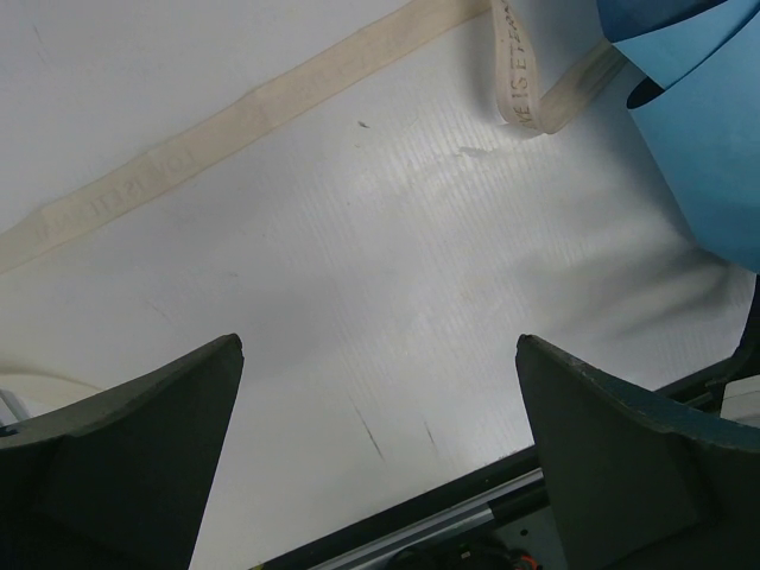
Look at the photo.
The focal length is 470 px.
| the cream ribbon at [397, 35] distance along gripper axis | 8.8 inches |
